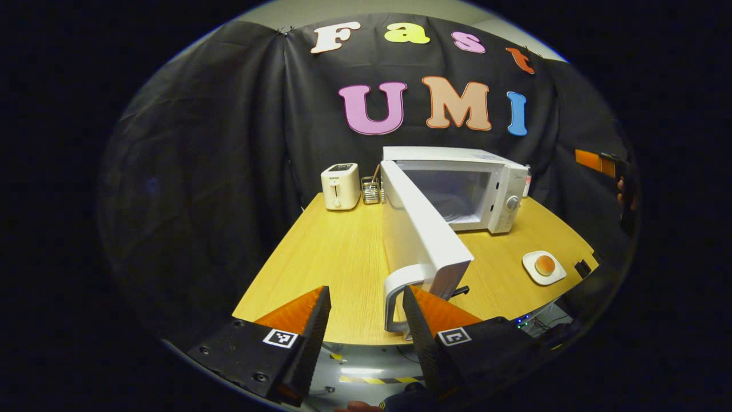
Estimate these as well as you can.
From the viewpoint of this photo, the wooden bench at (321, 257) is 45 cm away.
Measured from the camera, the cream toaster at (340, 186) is 65 cm away.
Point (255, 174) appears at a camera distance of 66 cm.
